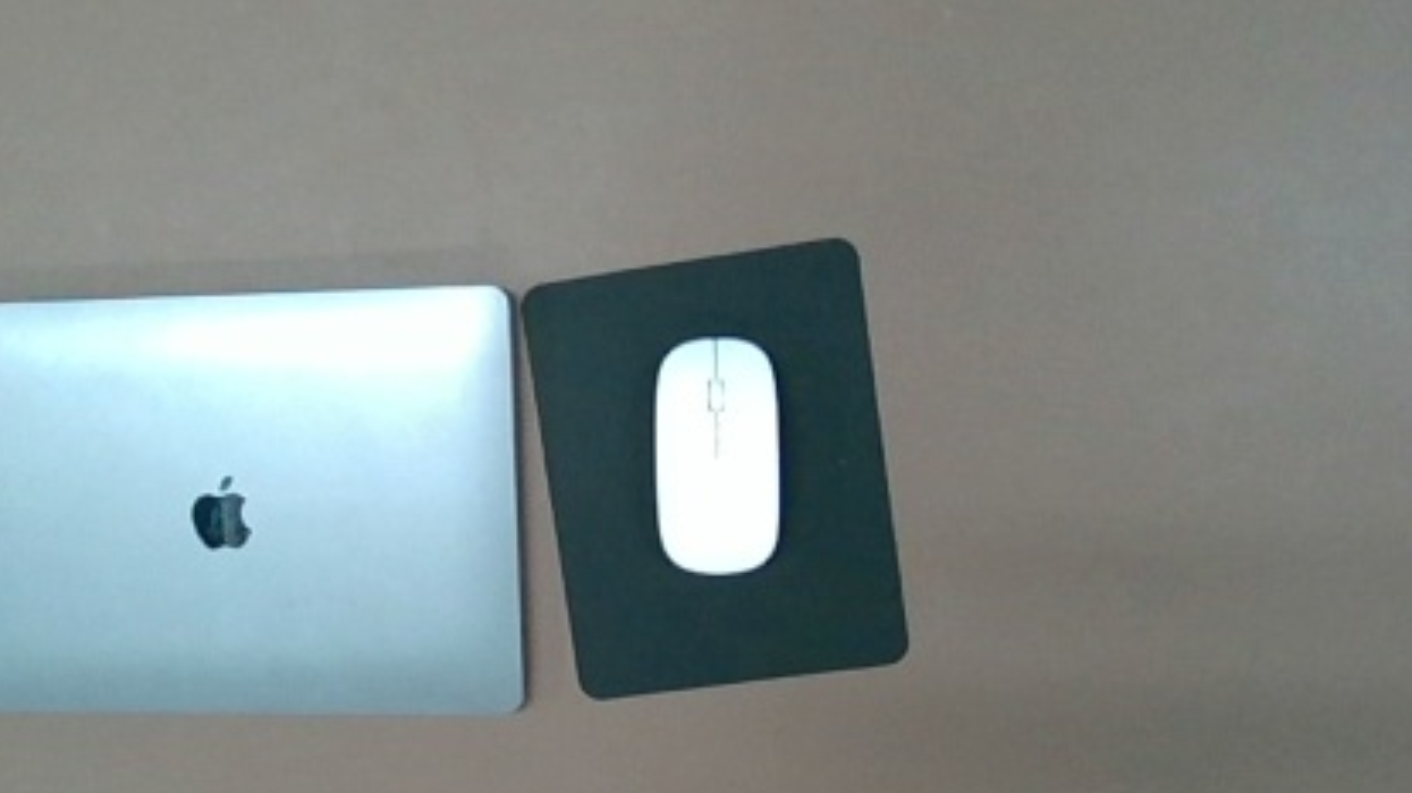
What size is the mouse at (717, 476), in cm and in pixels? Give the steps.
True span ≈ 11.2 cm
Endpoints: (717, 338), (717, 573)
Apparent span = 573 - 338 = 235 px
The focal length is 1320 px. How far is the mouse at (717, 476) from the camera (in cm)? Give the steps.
Depth = focal length · true span / apparent span = 1320 · 11.2 / 235 = 62.9 cm
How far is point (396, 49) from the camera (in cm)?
64.0
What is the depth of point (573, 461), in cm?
65.3
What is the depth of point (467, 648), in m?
0.660
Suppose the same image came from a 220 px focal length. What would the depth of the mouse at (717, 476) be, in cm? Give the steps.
Depth = focal length · true span / apparent span = 220 · 11.2 / 235 = 10.5 cm
